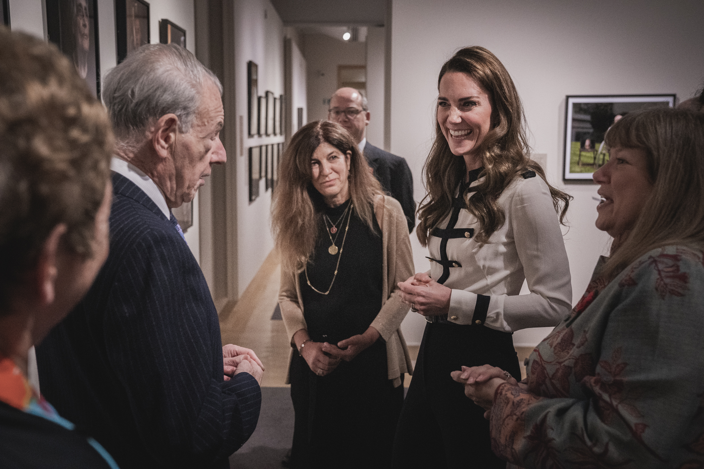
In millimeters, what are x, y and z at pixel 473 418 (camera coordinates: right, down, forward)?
(385, 586, 1700)

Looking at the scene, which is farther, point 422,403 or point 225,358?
point 422,403

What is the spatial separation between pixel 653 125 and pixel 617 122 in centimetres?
10

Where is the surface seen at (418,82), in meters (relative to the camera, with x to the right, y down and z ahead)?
(0.53, -1.21, 4.25)

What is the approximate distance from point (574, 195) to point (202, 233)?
3.44 meters

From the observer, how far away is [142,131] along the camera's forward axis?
1.14m

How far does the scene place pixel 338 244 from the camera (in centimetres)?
233

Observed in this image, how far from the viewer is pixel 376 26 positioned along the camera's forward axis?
26.7 feet

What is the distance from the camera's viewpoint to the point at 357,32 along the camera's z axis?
1216 cm

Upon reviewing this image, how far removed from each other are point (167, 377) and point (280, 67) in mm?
9108

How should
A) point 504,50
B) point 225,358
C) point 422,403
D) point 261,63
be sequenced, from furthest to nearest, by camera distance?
point 261,63
point 504,50
point 422,403
point 225,358

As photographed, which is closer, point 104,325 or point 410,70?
point 104,325

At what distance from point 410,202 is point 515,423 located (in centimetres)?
286

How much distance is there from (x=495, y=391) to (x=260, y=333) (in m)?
3.94

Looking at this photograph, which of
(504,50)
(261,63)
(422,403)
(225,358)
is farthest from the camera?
(261,63)

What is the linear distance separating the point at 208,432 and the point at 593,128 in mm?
4067

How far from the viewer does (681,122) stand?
3.42 feet

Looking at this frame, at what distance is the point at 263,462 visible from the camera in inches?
118

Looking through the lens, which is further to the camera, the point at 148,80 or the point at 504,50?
the point at 504,50

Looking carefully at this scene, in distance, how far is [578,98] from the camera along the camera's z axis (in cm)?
423

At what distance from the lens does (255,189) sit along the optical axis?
6.87m

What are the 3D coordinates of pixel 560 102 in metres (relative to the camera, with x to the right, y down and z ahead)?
(1.66, -1.05, 4.26)

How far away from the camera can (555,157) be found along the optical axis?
433cm
